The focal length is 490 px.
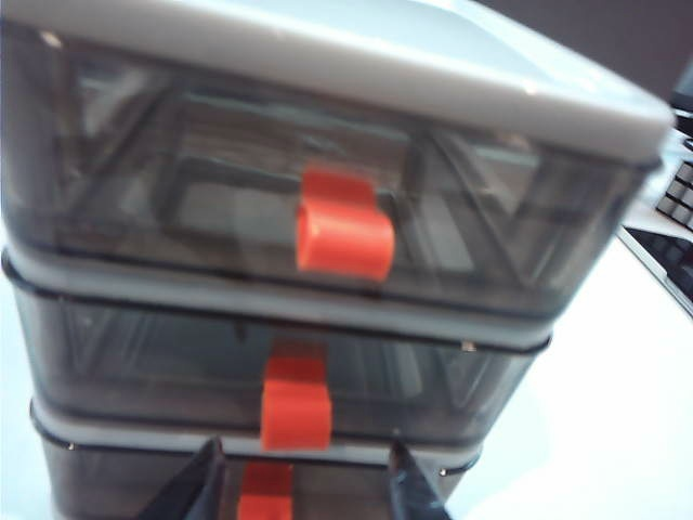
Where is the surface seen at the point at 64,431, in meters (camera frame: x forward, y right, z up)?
(0.130, -0.077, -0.045)

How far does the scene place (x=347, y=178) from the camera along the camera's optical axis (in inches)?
3.90

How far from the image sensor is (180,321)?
11.5cm

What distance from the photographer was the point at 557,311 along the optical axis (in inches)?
4.94

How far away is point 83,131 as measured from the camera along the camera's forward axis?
89 mm

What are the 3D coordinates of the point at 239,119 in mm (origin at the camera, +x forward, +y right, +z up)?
(90, -21, 26)

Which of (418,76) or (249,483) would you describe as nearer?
(418,76)

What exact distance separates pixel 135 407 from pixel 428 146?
0.10 meters

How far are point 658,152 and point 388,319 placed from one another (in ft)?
0.23

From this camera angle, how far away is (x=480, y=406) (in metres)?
0.14

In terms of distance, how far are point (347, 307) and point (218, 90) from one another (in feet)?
0.18

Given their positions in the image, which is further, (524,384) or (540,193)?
(524,384)

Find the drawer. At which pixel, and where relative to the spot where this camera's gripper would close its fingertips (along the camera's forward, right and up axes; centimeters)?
(164, 363), offset (2.8, -3.8, 1.3)

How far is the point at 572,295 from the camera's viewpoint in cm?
12.5

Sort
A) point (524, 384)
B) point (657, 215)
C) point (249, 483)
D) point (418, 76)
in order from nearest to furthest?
point (418, 76)
point (249, 483)
point (524, 384)
point (657, 215)

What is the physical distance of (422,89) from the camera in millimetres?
90

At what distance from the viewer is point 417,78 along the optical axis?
9.0 cm

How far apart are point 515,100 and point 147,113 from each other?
68 mm

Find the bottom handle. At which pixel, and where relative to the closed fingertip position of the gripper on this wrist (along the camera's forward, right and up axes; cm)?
[265, 497], offset (5.2, -1.8, -3.3)
